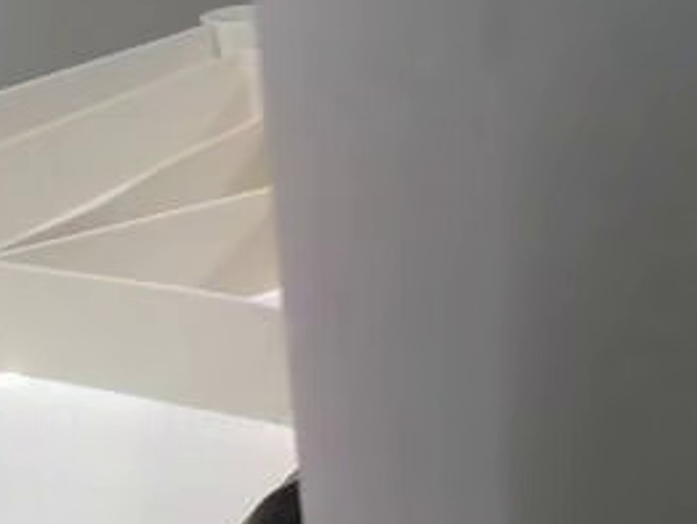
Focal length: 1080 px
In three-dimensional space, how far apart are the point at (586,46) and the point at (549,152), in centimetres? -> 0.5
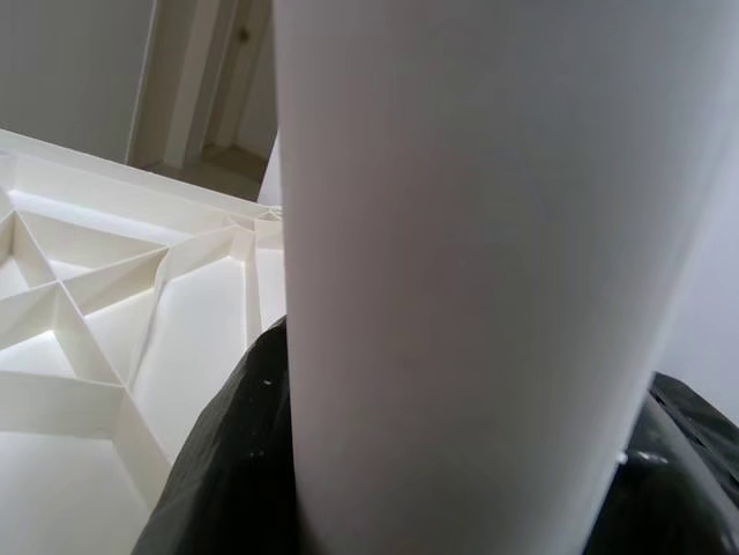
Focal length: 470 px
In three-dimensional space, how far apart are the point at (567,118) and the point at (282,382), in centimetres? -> 4.9
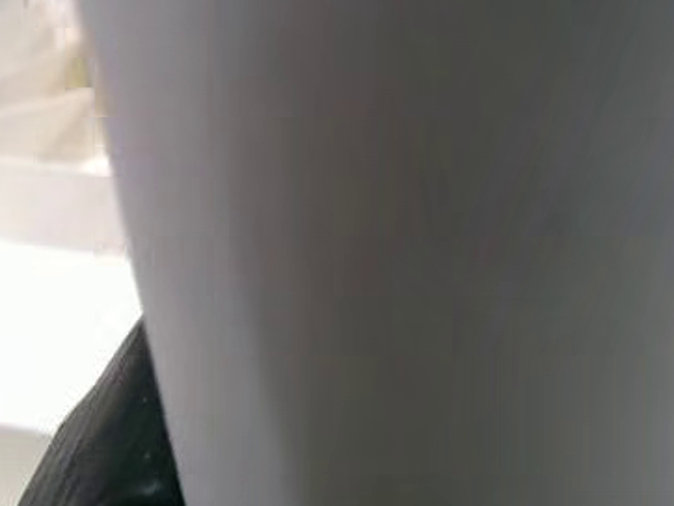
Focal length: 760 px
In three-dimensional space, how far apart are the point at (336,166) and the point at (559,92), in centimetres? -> 1.4
